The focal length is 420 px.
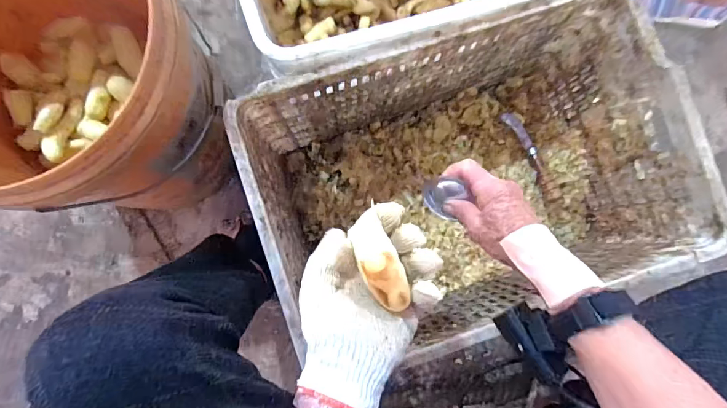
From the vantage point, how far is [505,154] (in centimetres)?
71.5

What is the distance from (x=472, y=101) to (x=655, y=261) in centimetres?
38.0

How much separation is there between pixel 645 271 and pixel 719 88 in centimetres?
57.9

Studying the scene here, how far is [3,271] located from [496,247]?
31.75 inches

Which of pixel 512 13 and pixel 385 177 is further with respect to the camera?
pixel 385 177

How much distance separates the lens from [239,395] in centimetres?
31.2

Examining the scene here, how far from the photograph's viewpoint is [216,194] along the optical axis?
28.60 inches

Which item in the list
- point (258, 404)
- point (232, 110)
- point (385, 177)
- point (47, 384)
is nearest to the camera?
point (47, 384)

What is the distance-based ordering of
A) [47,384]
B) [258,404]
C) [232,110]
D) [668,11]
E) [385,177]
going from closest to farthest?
[47,384] < [258,404] < [232,110] < [385,177] < [668,11]

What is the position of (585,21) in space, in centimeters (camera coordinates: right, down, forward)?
(30.7, -25.4, 58.1)

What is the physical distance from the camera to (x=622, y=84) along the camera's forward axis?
0.568m

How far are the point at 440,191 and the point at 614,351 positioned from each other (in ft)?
0.741

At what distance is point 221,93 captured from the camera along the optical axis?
577mm

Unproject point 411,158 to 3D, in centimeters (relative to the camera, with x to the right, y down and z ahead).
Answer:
(8.1, -7.7, 70.7)

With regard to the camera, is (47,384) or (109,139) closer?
(47,384)

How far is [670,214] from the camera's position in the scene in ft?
1.820

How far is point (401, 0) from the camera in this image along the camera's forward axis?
0.718 metres

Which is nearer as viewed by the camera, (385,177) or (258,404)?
(258,404)

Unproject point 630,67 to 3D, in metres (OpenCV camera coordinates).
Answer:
(0.345, -0.177, 0.543)

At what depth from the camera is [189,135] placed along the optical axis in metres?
0.520

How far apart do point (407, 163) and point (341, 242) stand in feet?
1.314

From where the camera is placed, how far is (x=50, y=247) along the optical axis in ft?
2.347

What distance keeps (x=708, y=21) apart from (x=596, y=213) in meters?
0.435
